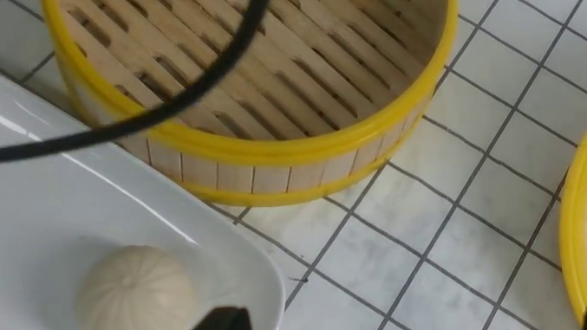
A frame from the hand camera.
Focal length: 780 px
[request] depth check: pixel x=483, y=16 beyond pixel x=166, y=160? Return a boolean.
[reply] true
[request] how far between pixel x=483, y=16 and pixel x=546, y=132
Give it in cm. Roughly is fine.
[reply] 9 cm
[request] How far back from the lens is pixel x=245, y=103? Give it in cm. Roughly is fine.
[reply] 44 cm
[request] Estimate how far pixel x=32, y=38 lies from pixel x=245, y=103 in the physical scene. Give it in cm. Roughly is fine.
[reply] 13 cm
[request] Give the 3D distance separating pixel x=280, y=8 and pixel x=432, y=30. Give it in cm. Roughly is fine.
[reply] 9 cm
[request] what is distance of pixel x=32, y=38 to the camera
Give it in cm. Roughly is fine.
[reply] 47 cm
